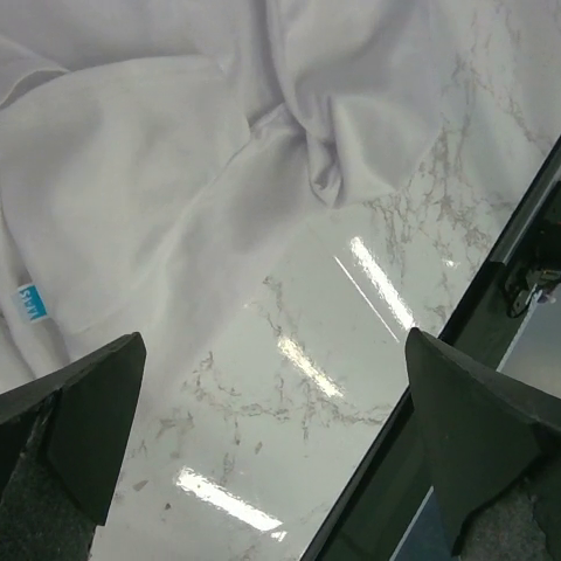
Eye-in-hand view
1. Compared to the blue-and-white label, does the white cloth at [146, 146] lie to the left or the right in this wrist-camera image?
Right.
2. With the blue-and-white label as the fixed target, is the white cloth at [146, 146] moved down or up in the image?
Down.
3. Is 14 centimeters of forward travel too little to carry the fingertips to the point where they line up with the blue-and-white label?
No.
